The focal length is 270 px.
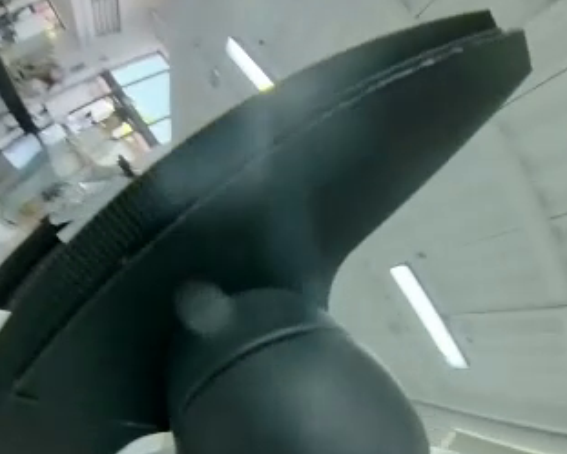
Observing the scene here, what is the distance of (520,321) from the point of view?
1.563 m

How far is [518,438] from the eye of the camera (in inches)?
63.21

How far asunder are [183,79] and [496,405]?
5412mm

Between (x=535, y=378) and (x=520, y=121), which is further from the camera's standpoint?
(x=535, y=378)

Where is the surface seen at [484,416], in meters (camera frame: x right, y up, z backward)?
(2.261, -1.997, -2.124)

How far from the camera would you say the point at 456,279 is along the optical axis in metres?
1.968

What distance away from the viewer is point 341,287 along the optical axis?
3.344 metres

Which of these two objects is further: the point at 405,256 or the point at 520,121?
the point at 405,256

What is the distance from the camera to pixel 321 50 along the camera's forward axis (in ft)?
6.648

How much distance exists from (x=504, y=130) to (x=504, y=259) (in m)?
0.861

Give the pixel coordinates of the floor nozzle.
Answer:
[248, 232]

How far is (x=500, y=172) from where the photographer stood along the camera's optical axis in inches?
55.24

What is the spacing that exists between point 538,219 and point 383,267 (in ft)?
4.963

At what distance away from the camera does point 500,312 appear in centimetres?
169.6

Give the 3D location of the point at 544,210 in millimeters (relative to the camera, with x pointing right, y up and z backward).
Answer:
(1486, 181, -1244)

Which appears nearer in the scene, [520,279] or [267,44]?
[520,279]

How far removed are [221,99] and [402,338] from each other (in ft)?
11.564

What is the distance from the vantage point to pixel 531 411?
5.259 ft
